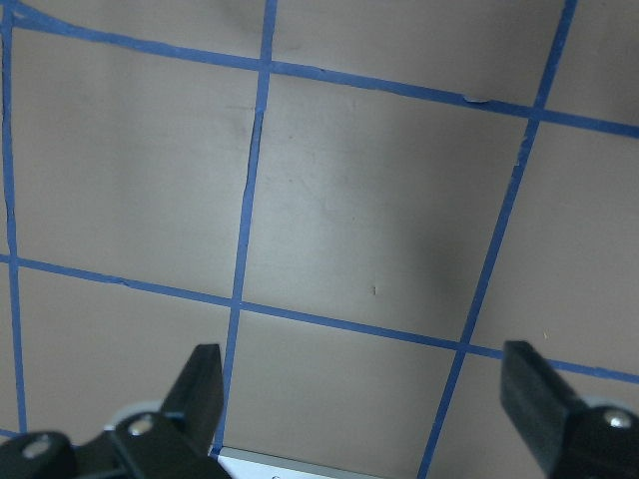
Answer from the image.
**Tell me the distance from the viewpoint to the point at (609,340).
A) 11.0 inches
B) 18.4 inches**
B

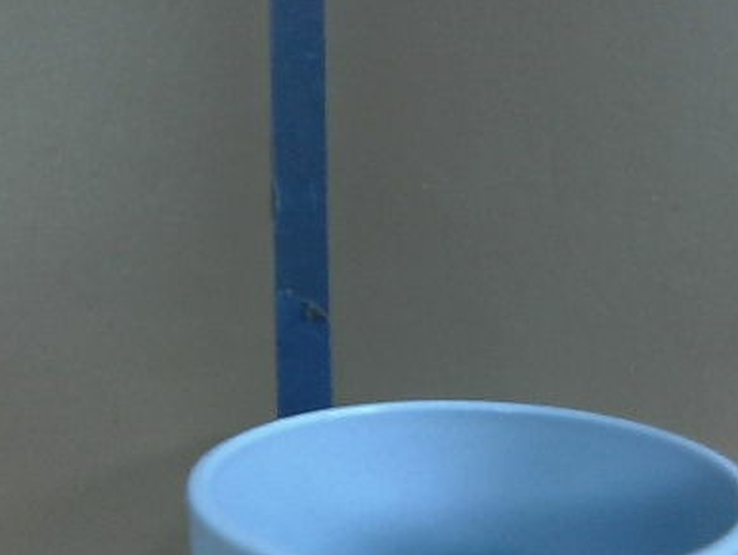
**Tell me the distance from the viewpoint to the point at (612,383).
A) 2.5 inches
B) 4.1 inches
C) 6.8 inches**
C

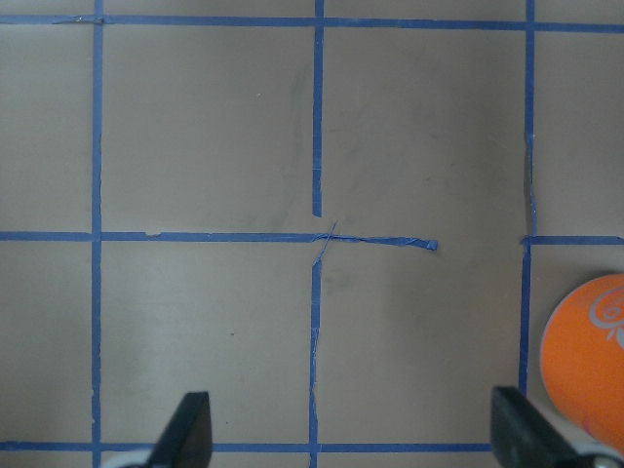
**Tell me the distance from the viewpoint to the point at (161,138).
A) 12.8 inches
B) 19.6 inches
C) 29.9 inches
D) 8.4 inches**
B

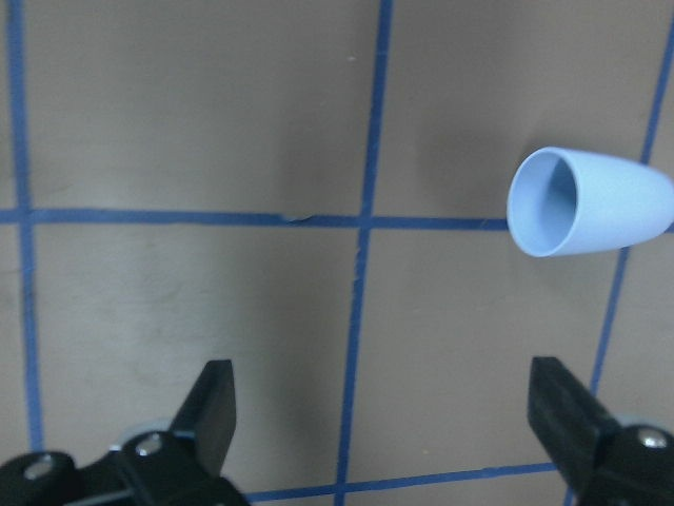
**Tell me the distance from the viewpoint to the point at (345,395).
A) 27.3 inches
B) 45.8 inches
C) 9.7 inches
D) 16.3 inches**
D

